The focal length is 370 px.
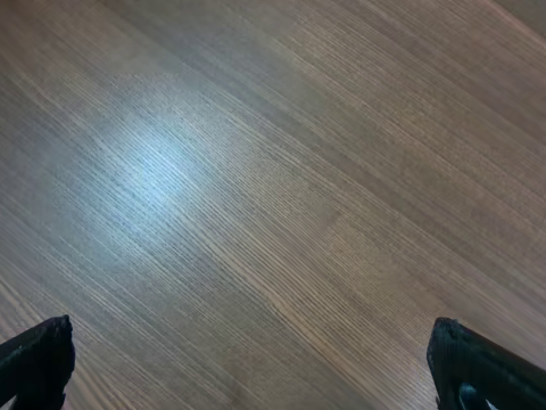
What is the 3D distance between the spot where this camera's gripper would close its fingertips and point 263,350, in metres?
0.21

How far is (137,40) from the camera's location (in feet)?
1.11

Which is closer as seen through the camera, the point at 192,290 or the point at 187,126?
the point at 192,290

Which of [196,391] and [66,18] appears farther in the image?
[66,18]

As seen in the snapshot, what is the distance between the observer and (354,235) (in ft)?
1.04

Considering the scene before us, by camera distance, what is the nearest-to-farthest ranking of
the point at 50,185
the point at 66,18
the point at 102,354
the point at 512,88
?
the point at 102,354
the point at 50,185
the point at 66,18
the point at 512,88

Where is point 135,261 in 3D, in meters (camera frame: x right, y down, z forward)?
(-0.111, 0.046, 0.293)

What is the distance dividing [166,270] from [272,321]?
94mm

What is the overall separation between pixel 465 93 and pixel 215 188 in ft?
0.84

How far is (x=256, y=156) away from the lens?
32.5 cm

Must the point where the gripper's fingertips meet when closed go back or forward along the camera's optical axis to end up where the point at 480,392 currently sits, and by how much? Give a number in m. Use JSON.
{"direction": "back", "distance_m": 0.017}

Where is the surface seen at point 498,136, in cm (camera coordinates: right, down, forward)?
(21.1, -6.5, 35.5)

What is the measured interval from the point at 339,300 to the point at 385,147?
142 millimetres

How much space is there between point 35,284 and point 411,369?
30.6cm

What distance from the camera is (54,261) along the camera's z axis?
0.938 ft

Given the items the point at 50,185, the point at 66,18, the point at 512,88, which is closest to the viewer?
the point at 50,185

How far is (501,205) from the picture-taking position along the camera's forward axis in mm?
339

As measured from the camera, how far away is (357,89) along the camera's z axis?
351mm

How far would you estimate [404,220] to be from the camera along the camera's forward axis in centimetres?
32.6

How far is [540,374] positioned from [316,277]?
24.1cm

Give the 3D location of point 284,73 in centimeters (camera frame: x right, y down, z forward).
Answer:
(1.1, -12.3, 34.7)

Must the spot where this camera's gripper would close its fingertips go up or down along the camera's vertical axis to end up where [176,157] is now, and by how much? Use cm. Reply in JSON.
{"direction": "up", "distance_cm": 7.5}

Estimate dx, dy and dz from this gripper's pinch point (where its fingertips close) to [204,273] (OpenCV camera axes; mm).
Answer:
(-50, 22, 202)

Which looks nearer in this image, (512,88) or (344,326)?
(344,326)

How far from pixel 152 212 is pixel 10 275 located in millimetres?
121

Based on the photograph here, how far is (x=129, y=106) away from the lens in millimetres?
323

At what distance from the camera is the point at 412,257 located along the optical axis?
31.9 cm
